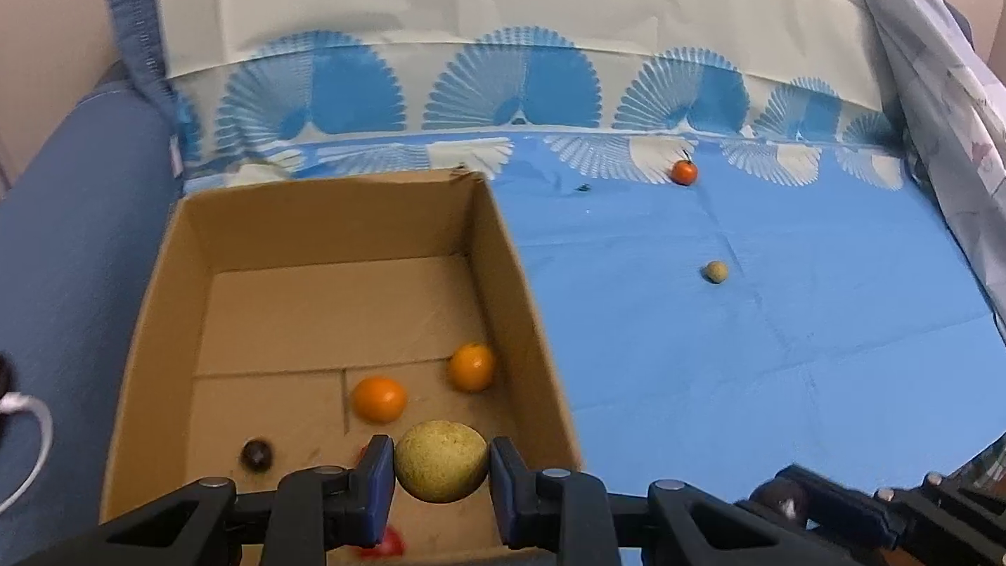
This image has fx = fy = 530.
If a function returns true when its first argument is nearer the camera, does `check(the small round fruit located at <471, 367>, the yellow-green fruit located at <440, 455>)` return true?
No.
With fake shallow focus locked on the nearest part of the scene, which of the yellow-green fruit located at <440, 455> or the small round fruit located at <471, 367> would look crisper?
The yellow-green fruit.
